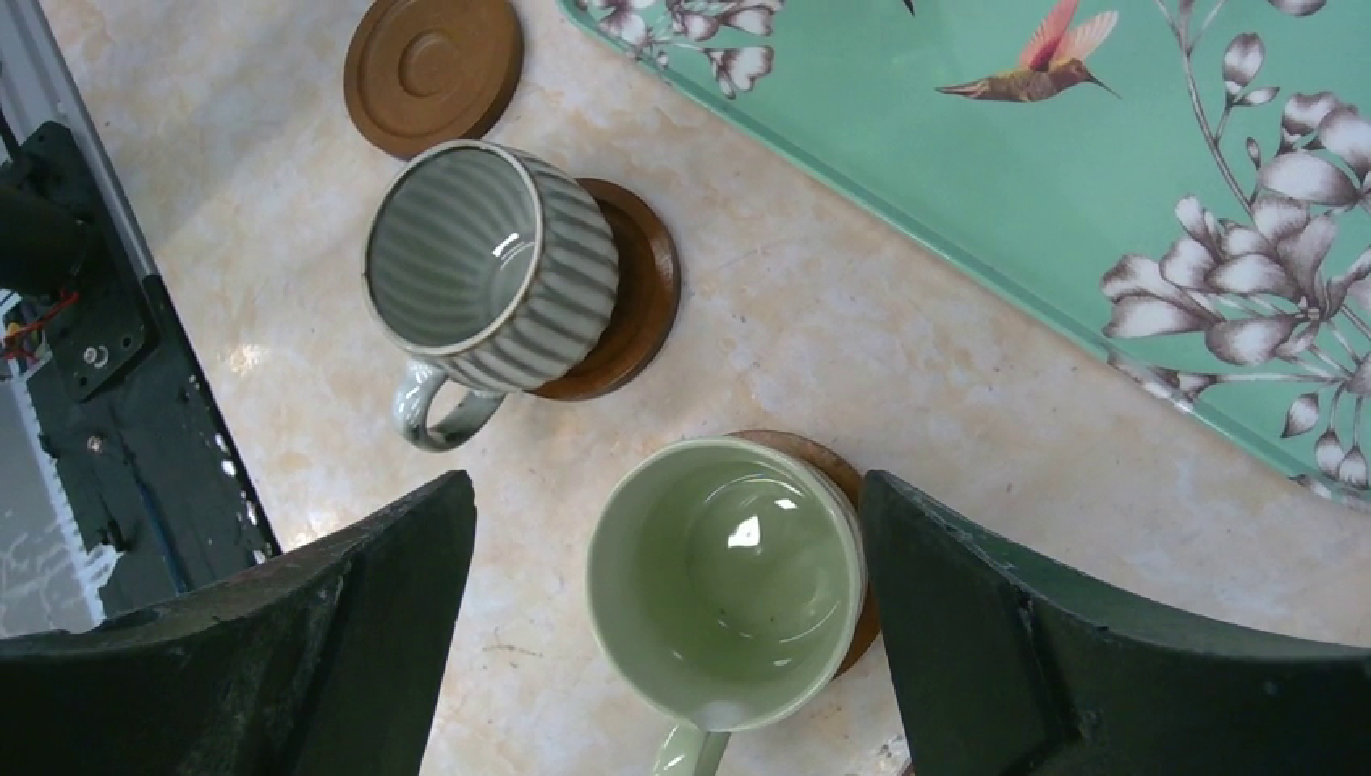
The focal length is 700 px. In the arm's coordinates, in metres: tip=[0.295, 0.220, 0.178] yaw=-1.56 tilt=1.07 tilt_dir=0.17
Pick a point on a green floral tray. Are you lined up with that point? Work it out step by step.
Green floral tray: pixel (1150, 201)
Spot straight below the gripper: (774, 506)
Offset right in the picture ≈ 0.151 m
Offset up in the picture ≈ 0.117 m
Picture right, in the arm's axes = (cos(yaw), sin(yaw)) = (cos(-1.56), sin(-1.56)) = (0.011, -1.000)
Picture up, in the arm's axes = (-sin(yaw), cos(yaw)) = (1.000, 0.011)
Move = offset right × picture right + offset up × picture up = 0.151 × (0.011, -1.000) + 0.117 × (1.000, 0.011) = (0.119, -0.150) m
New position = tip + move = (0.295, 0.220) + (0.119, -0.150) = (0.414, 0.070) m
Length of the move = √(0.119² + (-0.150)²) = 0.191 m
Lined up (within 0.02 m)? 0.191 ≥ 0.02, so no
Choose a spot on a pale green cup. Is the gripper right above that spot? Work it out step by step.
Pale green cup: pixel (726, 574)
Spot straight below the gripper: (774, 506)
Offset right in the picture ≈ -0.020 m
Offset up in the picture ≈ -0.029 m
Picture right, in the arm's axes = (cos(yaw), sin(yaw)) = (cos(-1.56), sin(-1.56)) = (0.011, -1.000)
Picture up, in the arm's axes = (-sin(yaw), cos(yaw)) = (1.000, 0.011)
Move = offset right × picture right + offset up × picture up = -0.020 × (0.011, -1.000) + (-0.029) × (1.000, 0.011) = (-0.029, 0.020) m
New position = tip + move = (0.295, 0.220) + (-0.029, 0.020) = (0.266, 0.240) m
Length of the move = √((-0.029)² + 0.020²) = 0.035 m
Lined up (within 0.02 m)? 0.035 ≥ 0.02, so no
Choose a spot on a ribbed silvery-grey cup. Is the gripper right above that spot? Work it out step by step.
Ribbed silvery-grey cup: pixel (492, 257)
Spot straight below the gripper: (774, 506)
Offset right in the picture ≈ -0.131 m
Offset up in the picture ≈ 0.116 m
Picture right, in the arm's axes = (cos(yaw), sin(yaw)) = (cos(-1.56), sin(-1.56)) = (0.011, -1.000)
Picture up, in the arm's axes = (-sin(yaw), cos(yaw)) = (1.000, 0.011)
Move = offset right × picture right + offset up × picture up = -0.131 × (0.011, -1.000) + 0.116 × (1.000, 0.011) = (0.115, 0.132) m
New position = tip + move = (0.295, 0.220) + (0.115, 0.132) = (0.410, 0.352) m
Length of the move = √(0.115² + 0.132²) = 0.175 m
Lined up (within 0.02 m)? 0.175 ≥ 0.02, so no
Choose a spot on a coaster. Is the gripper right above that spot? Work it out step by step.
Coaster: pixel (435, 52)
Spot straight below the gripper: (774, 506)
Offset right in the picture ≈ -0.183 m
Offset up in the picture ≈ 0.248 m
Picture right, in the arm's axes = (cos(yaw), sin(yaw)) = (cos(-1.56), sin(-1.56)) = (0.011, -1.000)
Picture up, in the arm's axes = (-sin(yaw), cos(yaw)) = (1.000, 0.011)
Move = offset right × picture right + offset up × picture up = -0.183 × (0.011, -1.000) + 0.248 × (1.000, 0.011) = (0.246, 0.186) m
New position = tip + move = (0.295, 0.220) + (0.246, 0.186) = (0.541, 0.406) m
Length of the move = √(0.246² + 0.186²) = 0.308 m
Lined up (within 0.02 m)? 0.308 ≥ 0.02, so no
